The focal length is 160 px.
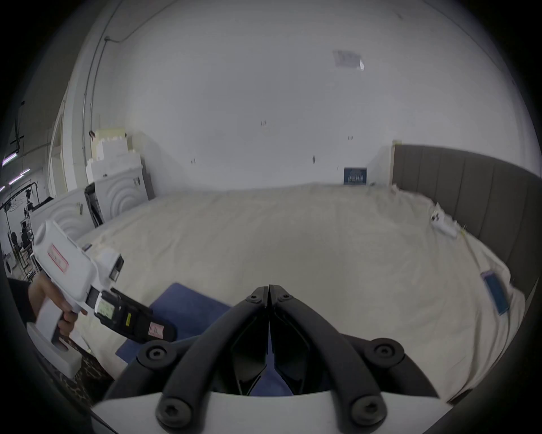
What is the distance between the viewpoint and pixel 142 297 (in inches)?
10.23

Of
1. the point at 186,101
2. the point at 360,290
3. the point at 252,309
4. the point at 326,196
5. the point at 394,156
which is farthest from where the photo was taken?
the point at 186,101

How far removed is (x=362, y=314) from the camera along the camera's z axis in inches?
8.37

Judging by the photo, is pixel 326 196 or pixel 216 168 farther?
pixel 216 168

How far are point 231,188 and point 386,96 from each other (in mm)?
1421

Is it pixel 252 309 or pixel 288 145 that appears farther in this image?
pixel 288 145

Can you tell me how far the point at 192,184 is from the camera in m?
1.298

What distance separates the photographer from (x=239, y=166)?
45.91 inches

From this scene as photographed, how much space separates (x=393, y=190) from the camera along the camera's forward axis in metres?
0.726

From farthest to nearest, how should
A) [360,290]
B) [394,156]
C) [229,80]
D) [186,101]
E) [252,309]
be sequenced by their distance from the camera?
1. [186,101]
2. [229,80]
3. [394,156]
4. [360,290]
5. [252,309]

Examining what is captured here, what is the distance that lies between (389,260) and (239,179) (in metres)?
1.114

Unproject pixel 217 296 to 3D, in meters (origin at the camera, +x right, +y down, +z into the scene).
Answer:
(-0.107, 0.159, 0.285)

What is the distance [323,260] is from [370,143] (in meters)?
1.032

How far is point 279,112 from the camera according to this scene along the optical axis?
3.154 feet

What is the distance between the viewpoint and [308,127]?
0.974m

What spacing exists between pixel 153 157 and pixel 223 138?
32.53 inches

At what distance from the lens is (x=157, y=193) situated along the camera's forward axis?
1417 mm

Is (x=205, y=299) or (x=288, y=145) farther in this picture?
(x=288, y=145)

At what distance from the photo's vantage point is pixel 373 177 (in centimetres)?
101.4

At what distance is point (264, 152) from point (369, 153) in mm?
767

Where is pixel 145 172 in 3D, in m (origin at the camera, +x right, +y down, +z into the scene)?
(-1.314, -0.465, 1.300)

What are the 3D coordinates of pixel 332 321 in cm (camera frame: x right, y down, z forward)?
(10.0, 17.1, 21.5)

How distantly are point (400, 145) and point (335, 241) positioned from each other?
0.899 meters
